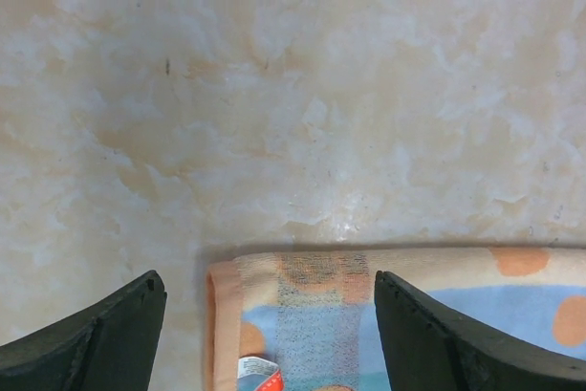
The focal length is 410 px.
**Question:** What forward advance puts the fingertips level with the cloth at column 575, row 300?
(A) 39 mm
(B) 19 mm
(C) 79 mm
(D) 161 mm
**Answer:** C

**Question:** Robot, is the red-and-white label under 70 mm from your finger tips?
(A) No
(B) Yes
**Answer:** A

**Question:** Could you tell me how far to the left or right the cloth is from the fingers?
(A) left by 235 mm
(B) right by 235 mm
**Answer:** B

